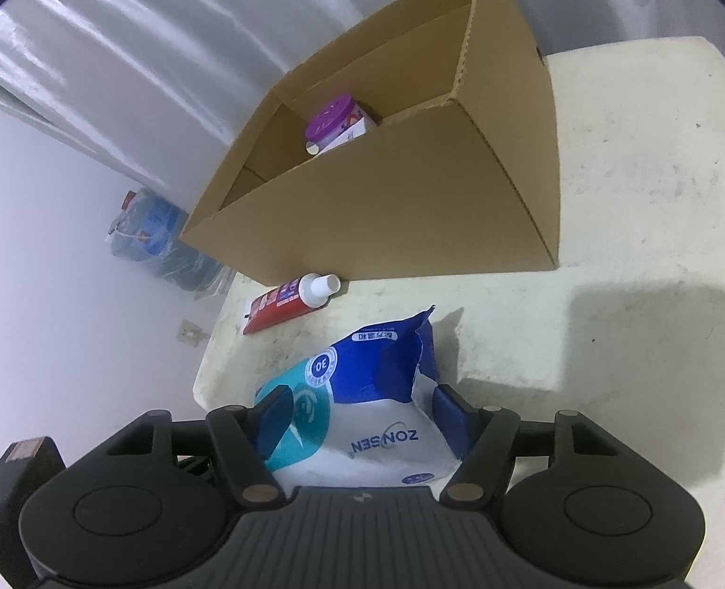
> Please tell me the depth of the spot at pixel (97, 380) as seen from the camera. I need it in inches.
Maybe 39.6 in.
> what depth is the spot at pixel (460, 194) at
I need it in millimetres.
151 mm, roughly.
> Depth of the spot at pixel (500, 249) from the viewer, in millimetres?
181 mm or so.
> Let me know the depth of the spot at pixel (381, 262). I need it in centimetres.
24.2 cm or so.
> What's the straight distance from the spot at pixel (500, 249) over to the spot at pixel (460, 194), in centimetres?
approx 4.8 cm
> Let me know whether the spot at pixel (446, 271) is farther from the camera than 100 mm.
Yes.
